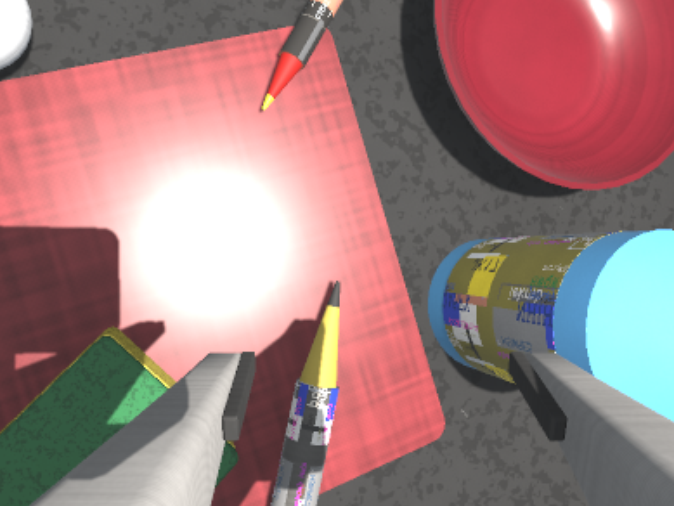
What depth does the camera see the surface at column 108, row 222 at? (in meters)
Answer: 0.225
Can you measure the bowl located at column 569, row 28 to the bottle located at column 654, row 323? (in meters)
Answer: 0.196
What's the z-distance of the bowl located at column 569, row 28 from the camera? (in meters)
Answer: 0.292
